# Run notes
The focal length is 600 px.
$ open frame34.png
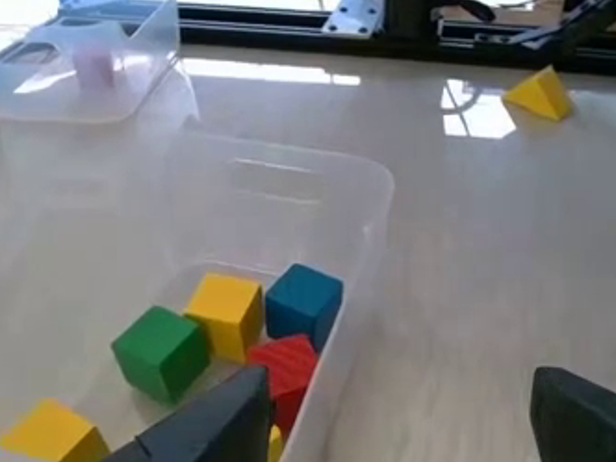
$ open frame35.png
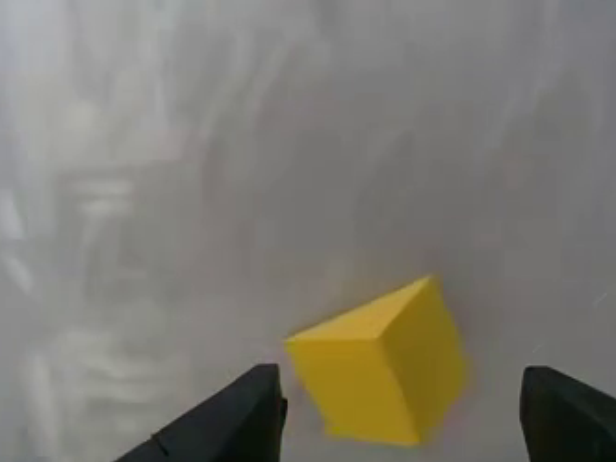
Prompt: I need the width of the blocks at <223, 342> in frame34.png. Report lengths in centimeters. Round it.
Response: 4 centimeters.

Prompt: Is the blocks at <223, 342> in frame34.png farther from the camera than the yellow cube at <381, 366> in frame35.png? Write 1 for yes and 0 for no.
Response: 1

